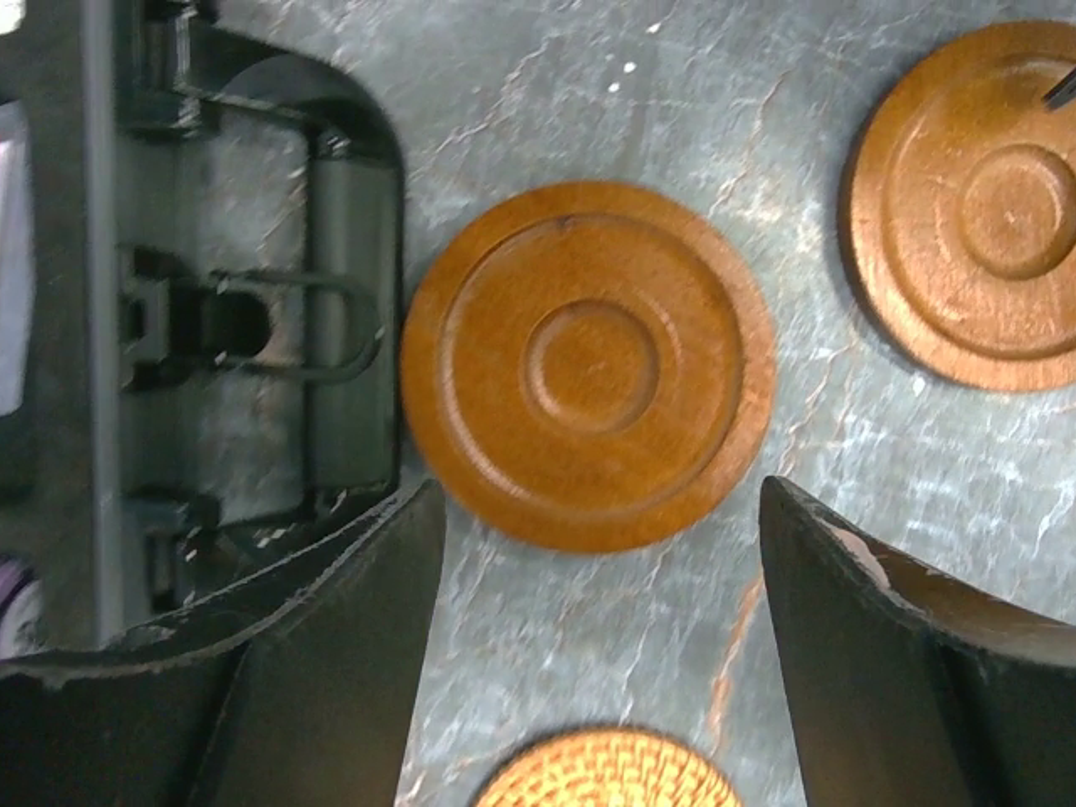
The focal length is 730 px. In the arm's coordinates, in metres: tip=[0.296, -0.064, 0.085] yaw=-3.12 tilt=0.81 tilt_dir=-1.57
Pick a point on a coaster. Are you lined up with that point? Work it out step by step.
Coaster: at (587, 365)
Where the gripper would land, going straight down: (596, 450)
Gap right in the image: about -0.002 m
Gap up in the image: about 0.025 m
Image right, in the arm's axes = (cos(yaw), sin(yaw)) = (cos(-3.12), sin(-3.12)) = (-1.000, -0.022)
Image up, in the arm's axes = (-sin(yaw), cos(yaw)) = (0.022, -1.000)
Move = gap right * image right + gap up * image up = -0.002 * (-1.000, -0.022) + 0.025 * (0.022, -1.000) = (0.003, -0.025) m
Goal = tip + move = (0.296, -0.064) + (0.003, -0.025) = (0.299, -0.089) m
Length of the move = sqrt(0.003^2 + (-0.025)^2) = 0.025 m
Lined up (within 0.02 m)? 0.025 >= 0.02, so no
